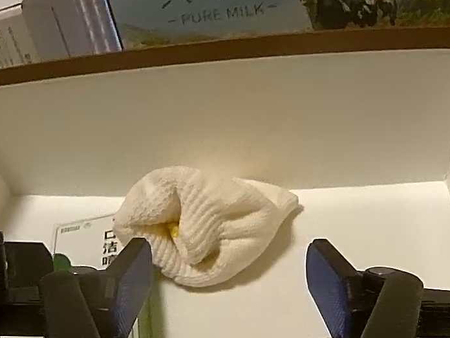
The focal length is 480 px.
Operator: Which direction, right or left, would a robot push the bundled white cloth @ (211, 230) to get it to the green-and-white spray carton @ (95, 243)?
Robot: left
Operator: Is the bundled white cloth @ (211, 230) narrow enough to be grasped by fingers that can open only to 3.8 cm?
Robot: no
